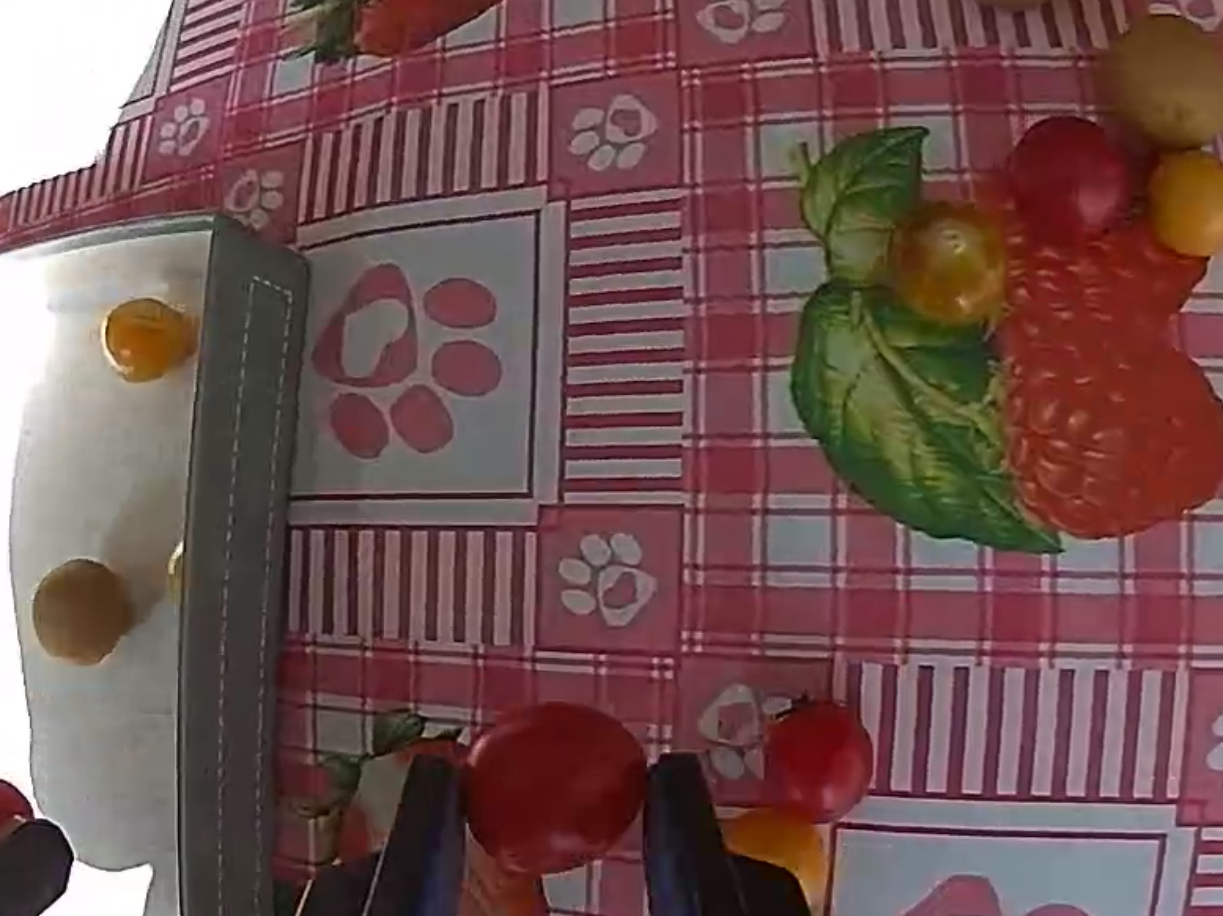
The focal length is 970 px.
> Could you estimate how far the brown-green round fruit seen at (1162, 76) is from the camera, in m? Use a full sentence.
The range from the camera to the brown-green round fruit seen at (1162, 76) is 0.131 metres.
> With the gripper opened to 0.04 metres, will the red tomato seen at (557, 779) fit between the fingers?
yes
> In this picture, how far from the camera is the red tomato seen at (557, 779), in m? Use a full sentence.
In this image, the depth of the red tomato seen at (557, 779) is roughly 0.116 metres.
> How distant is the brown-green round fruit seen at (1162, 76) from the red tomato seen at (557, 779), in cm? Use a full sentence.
The real-world distance between the red tomato seen at (557, 779) and the brown-green round fruit seen at (1162, 76) is approximately 15.5 centimetres.
